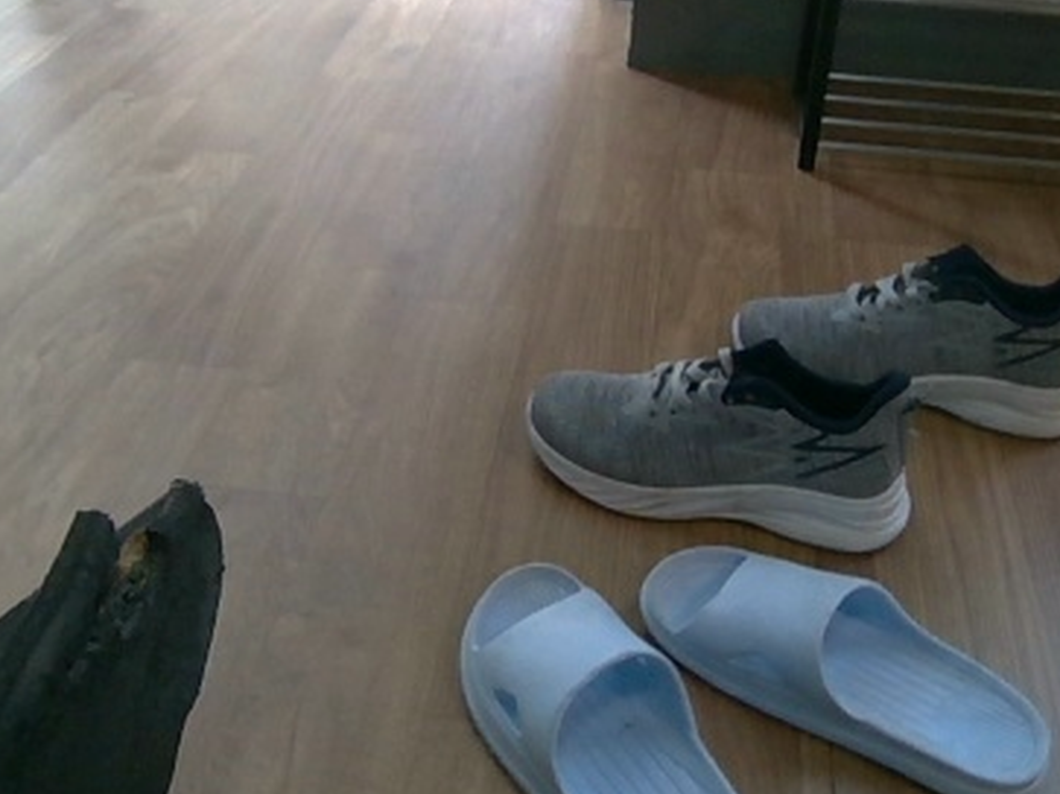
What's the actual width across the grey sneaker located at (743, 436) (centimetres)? 10.7 centimetres
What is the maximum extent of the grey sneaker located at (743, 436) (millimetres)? 250 millimetres
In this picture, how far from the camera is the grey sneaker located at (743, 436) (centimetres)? 73.9 centimetres
